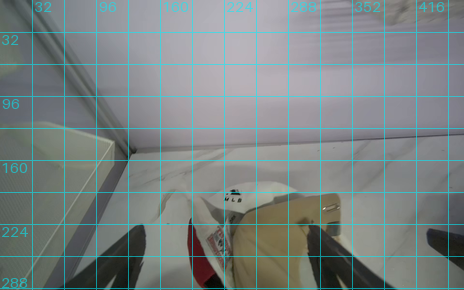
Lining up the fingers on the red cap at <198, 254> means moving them 1.4 in left and 4.6 in down.
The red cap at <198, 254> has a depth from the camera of 7.9 in.
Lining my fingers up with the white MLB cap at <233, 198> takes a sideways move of 0.3 in right.
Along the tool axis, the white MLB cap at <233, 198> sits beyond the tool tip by 4.8 in.
